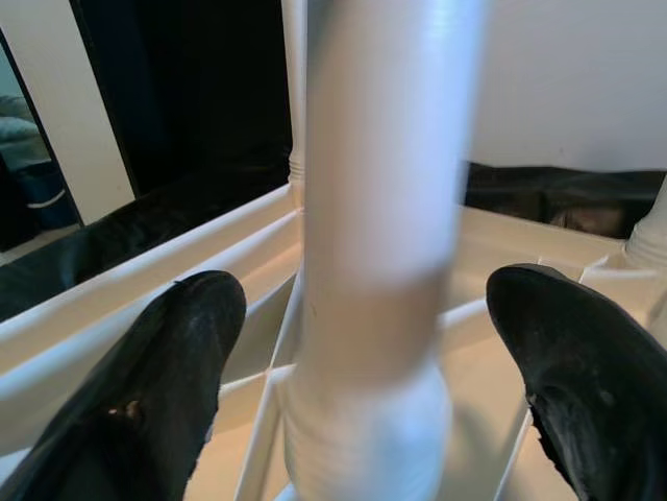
Query: Depth estimate for the surface at [638, 241], please.
Result: 35.9 cm
Query: The surface at [424, 187] is how far from the surface at [410, 53]?
Result: 2.7 cm
Query: Which of the surface at [269, 232] or the surface at [159, 328] is the shorter distance from the camera?
Result: The surface at [159, 328]
